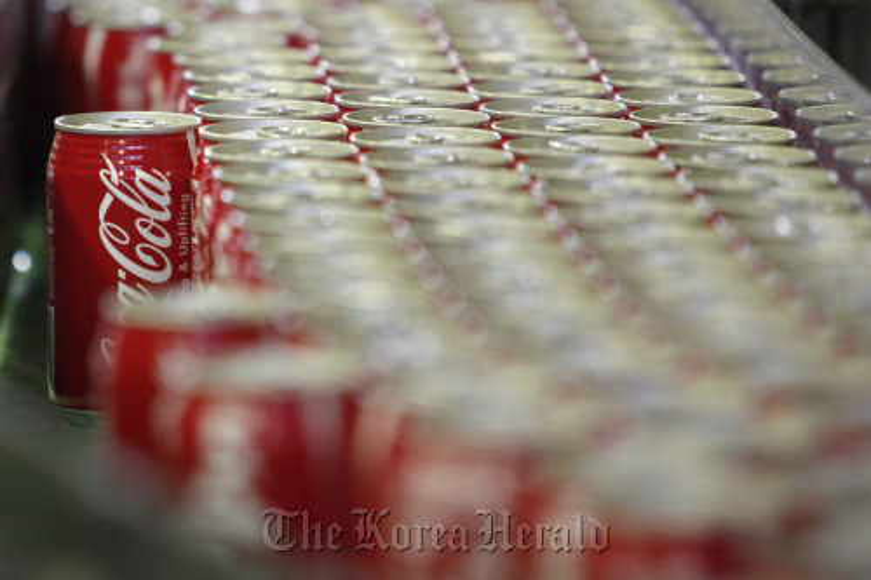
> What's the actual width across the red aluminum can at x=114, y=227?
49 mm
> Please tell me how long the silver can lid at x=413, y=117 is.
52 mm
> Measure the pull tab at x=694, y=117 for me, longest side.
23 mm
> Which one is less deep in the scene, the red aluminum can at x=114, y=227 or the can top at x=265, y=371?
the can top
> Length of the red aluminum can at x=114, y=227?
101 mm
